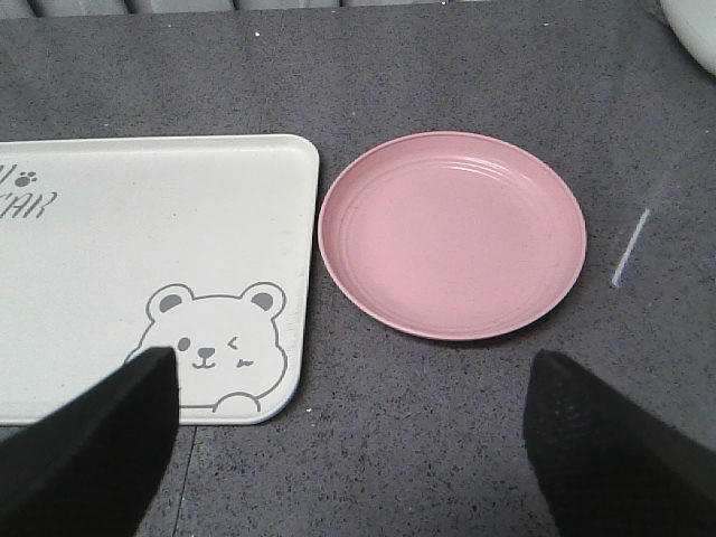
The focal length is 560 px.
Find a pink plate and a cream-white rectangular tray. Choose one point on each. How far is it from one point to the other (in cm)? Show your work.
Pink plate: pixel (453, 234), depth ≈ 44.4 cm
Cream-white rectangular tray: pixel (140, 243), depth ≈ 45.9 cm
Gap in the image plane ≈ 25.5 cm
Depth gap = 45.9 - 44.4 = 1.5 cm
Total distance = √(gap in the image plane² + depth gap²) = √(25.5² + 1.5²) = 25.5 cm
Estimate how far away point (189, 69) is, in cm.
60.8
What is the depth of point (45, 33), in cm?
67.0
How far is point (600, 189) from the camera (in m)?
0.472
